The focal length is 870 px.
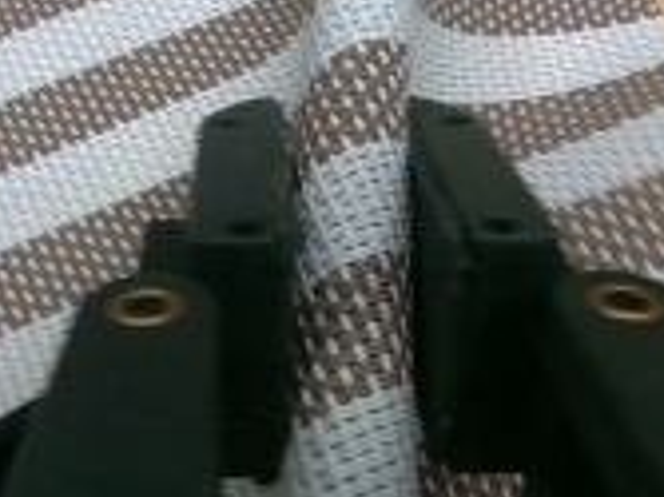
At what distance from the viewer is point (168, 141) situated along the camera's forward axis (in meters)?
0.131

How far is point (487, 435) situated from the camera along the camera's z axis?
88 millimetres

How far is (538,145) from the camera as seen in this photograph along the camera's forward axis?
124 mm

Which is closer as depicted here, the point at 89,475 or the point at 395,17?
the point at 89,475

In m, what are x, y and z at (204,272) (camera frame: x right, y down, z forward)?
(-0.012, 0.002, 0.081)

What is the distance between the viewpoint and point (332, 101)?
3.97 inches

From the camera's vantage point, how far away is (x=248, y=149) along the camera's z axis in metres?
0.097

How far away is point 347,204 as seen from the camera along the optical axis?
96 millimetres

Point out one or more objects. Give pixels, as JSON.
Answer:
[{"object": "mesh", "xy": [359, 161]}]

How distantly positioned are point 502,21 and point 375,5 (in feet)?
0.126

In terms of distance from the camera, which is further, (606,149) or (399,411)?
(606,149)

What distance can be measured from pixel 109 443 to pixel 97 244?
6.8 cm

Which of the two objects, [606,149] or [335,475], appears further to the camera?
[606,149]

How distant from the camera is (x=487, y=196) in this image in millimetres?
87

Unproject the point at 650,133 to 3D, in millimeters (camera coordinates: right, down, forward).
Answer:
(44, -16, 123)

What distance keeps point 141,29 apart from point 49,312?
4.9 centimetres

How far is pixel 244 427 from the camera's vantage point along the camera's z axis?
8.7 centimetres
